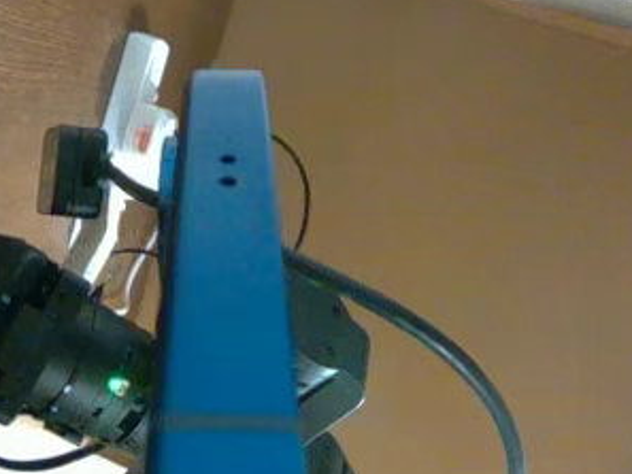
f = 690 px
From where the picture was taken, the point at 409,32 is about 96 cm away.
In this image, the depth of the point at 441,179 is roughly 98 cm.
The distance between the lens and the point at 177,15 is 71 cm.
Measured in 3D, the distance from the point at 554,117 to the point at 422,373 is 39 cm.
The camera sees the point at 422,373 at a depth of 100 cm.
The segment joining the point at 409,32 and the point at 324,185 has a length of 23 cm.
